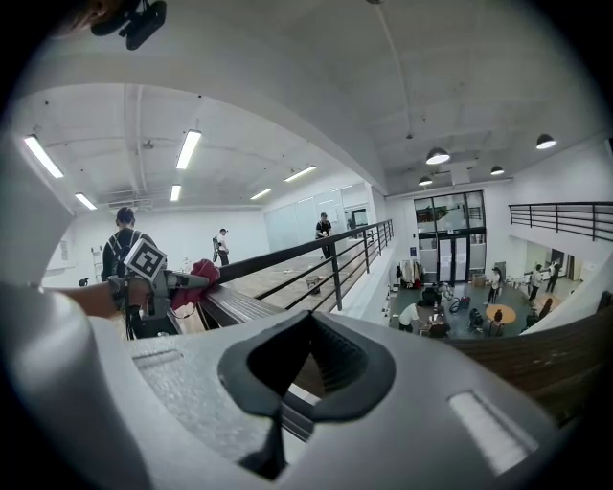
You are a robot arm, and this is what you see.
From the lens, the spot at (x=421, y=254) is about 601 centimetres away.
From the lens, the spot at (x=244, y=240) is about 630 centimetres away.
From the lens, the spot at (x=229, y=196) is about 561 centimetres away.
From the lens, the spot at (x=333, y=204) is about 486 centimetres away.
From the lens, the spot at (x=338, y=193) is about 472 centimetres away.
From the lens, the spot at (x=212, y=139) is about 254 centimetres away.
